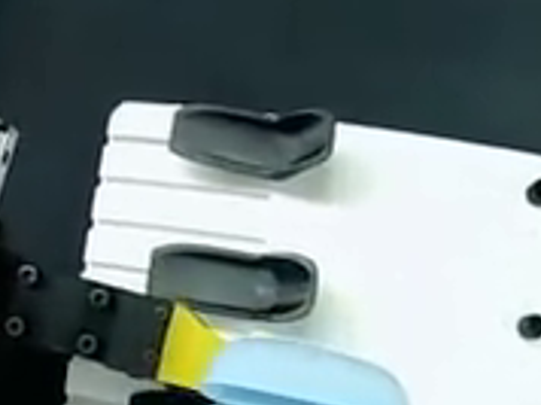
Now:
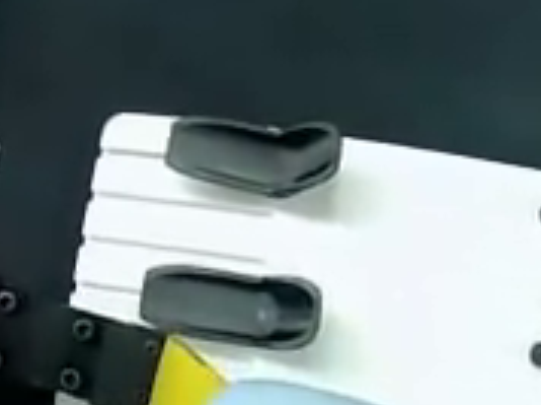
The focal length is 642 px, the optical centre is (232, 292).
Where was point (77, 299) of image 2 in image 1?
[89, 276]
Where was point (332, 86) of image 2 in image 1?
[327, 74]
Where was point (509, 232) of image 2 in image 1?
[495, 212]
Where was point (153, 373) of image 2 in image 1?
[163, 335]
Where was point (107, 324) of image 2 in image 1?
[120, 293]
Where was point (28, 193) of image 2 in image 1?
[41, 178]
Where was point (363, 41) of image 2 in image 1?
[355, 31]
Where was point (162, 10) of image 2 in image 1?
[164, 4]
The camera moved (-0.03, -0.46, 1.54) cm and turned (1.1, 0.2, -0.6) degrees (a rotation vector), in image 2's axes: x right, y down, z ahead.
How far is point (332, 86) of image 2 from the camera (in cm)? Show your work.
Same point in image 1: (327, 74)
Lens distortion: too large to triangulate
Depth by eye: about 27.6 cm
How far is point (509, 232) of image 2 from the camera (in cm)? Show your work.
Same point in image 1: (495, 212)
Lens distortion: too large to triangulate
Depth by eye: about 25.3 cm
